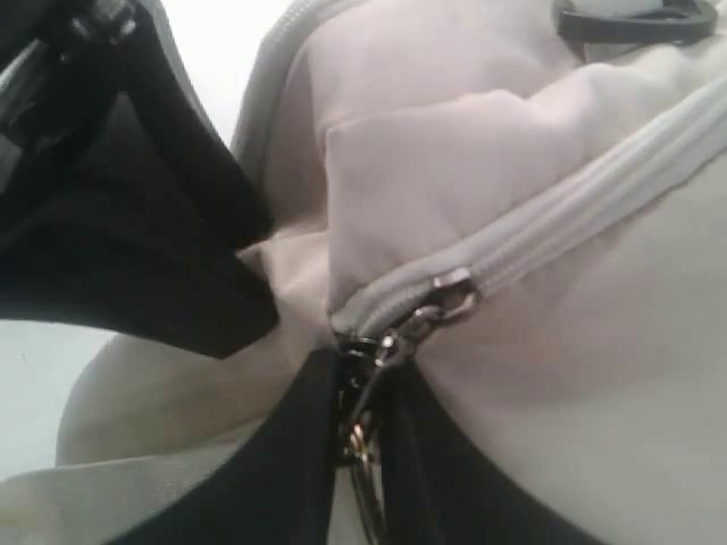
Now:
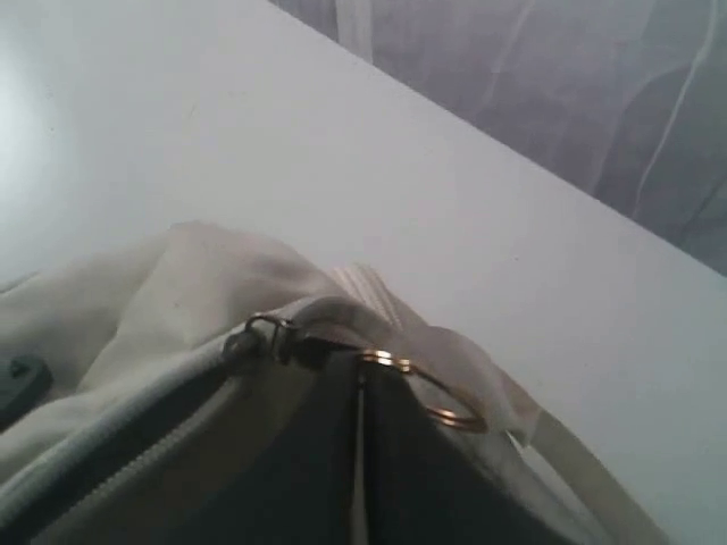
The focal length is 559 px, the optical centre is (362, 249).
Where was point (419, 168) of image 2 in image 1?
out of view
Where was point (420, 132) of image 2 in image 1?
out of view
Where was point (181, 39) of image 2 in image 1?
out of view
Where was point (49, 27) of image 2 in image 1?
out of view
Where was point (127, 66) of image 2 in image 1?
out of view
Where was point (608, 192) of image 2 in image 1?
out of view
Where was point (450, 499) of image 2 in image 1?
on the gripper
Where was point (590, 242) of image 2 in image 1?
out of view
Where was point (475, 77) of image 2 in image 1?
out of view
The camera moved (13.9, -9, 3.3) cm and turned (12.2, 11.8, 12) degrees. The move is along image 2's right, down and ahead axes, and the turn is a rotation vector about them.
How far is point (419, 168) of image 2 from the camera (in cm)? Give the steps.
In image 1: out of view, so can't triangulate
Depth by eye ≈ 41.8 cm
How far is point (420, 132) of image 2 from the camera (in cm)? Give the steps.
In image 1: out of view, so can't triangulate
Depth by eye ≈ 44.3 cm
